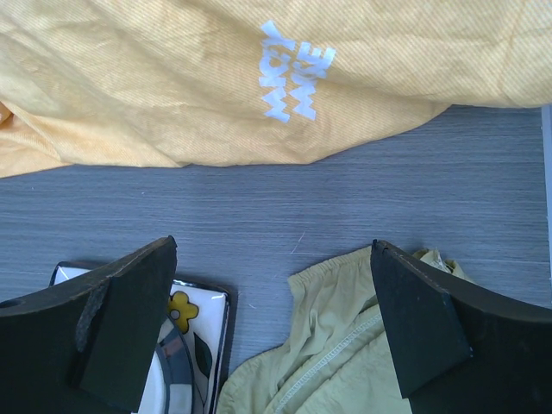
Input: Camera distance of the surface at x=285, y=252?
A. 183 mm B. 353 mm
Output: B.
Input: From the camera, how far is the surface at x=379, y=15?
A. 400 mm B. 213 mm C. 114 mm
Output: B.
Input: am i right that the surface at x=252, y=314 is further from camera than the surface at x=325, y=385
A. Yes B. No
Output: A.
Input: Tell me the distance from the viewpoint to the surface at x=535, y=147.
A. 327 mm B. 491 mm
Output: A.
Input: Between the surface at x=285, y=252 and the surface at x=379, y=15, how far is it?
A. 328 mm B. 227 mm
Output: B.
